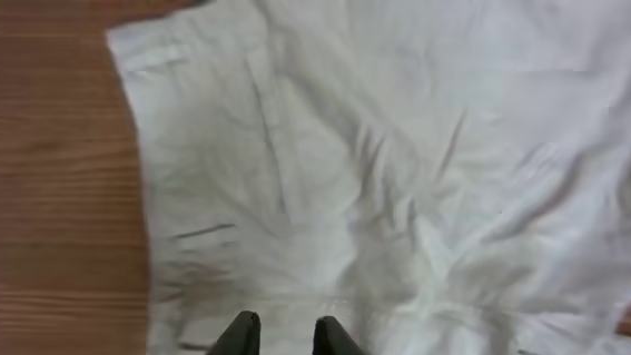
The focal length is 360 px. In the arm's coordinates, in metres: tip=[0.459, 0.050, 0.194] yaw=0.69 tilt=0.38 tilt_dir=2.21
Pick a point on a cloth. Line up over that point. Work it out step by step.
Cloth: pixel (391, 143)
Where the gripper would land: (284, 223)
Offset right in the picture: about 0.087 m
Offset up in the picture: about 0.067 m
Picture right, in the arm's axes = (cos(yaw), sin(yaw)) = (cos(0.69), sin(0.69)) = (0.771, 0.637)
Picture up, in the arm's axes = (-sin(yaw), cos(yaw)) = (-0.637, 0.771)
Move = offset right * picture right + offset up * picture up = 0.087 * (0.771, 0.637) + 0.067 * (-0.637, 0.771) = (0.024, 0.107) m
Goal = tip + move = (0.459, 0.050) + (0.024, 0.107) = (0.483, 0.157) m
Distance to move = sqrt(0.024^2 + 0.107^2) = 0.110 m
Lined up before the move (within 0.02 m)? 0.110 >= 0.02, so no
